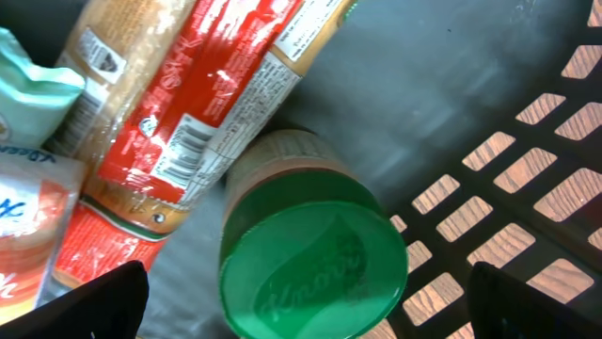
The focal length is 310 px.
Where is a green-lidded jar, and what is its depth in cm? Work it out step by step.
Position in the image: (314, 257)
Opposite edges: (223, 234), (398, 234)
Size in pixels = 398 - 223 = 175 px
Actual size ≈ 5.9 cm
Depth = focal length × actual size / size in pixels = 310 × 5.9 / 175 = 10.5 cm
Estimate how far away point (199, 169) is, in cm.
13.4
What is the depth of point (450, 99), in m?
0.176
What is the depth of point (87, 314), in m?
0.070
